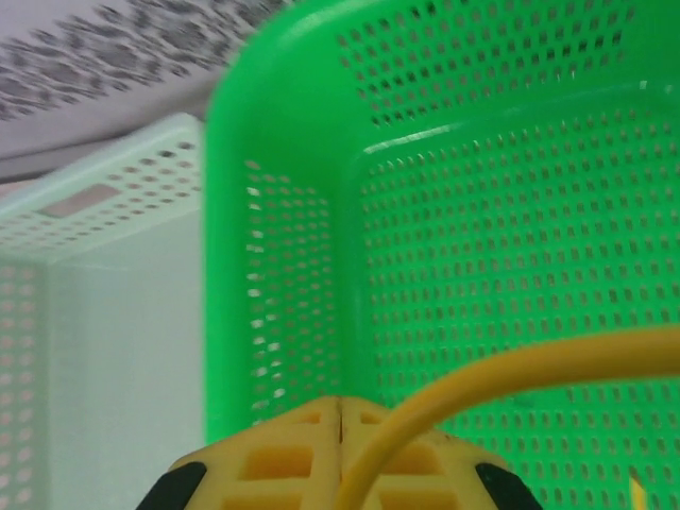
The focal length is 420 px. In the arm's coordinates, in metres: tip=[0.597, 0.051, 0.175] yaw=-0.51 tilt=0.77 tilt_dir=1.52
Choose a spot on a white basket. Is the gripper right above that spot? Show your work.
White basket: pixel (102, 345)
Spot straight below the gripper: (449, 380)
Offset right in the picture ≈ -0.275 m
Offset up in the picture ≈ 0.021 m
Picture right, in the arm's axes = (cos(yaw), sin(yaw)) = (cos(-0.51), sin(-0.51)) = (0.873, -0.488)
Picture up, in the arm's axes = (-sin(yaw), cos(yaw)) = (0.488, 0.873)
Move = offset right × picture right + offset up × picture up = -0.275 × (0.873, -0.488) + 0.021 × (0.488, 0.873) = (-0.230, 0.153) m
Goal = tip + move = (0.597, 0.051) + (-0.230, 0.153) = (0.367, 0.204) m
Distance to move = √((-0.230)² + 0.153²) = 0.276 m
Lined up (within 0.02 m)? 0.276 ≥ 0.02, so no
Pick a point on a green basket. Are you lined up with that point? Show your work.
Green basket: pixel (442, 191)
Spot straight below the gripper: (449, 380)
Offset right in the picture ≈ 0.003 m
Offset up in the picture ≈ 0.108 m
Picture right, in the arm's axes = (cos(yaw), sin(yaw)) = (cos(-0.51), sin(-0.51)) = (0.873, -0.488)
Picture up, in the arm's axes = (-sin(yaw), cos(yaw)) = (0.488, 0.873)
Move = offset right × picture right + offset up × picture up = 0.003 × (0.873, -0.488) + 0.108 × (0.488, 0.873) = (0.055, 0.093) m
Goal = tip + move = (0.597, 0.051) + (0.055, 0.093) = (0.652, 0.144) m
Distance to move = √(0.055² + 0.093²) = 0.108 m
Lined up (within 0.02 m)? 0.108 ≥ 0.02, so no
